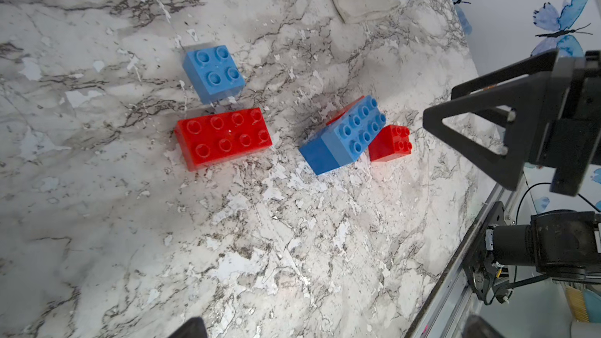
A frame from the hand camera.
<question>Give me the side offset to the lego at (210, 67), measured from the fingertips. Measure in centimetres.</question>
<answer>Approximately 9.1 cm left.</answer>
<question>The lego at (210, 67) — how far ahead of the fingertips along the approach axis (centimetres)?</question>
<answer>15.0 cm or so.</answer>
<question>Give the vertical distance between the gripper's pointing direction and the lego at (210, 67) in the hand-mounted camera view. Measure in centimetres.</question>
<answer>Approximately 7.0 cm up.</answer>
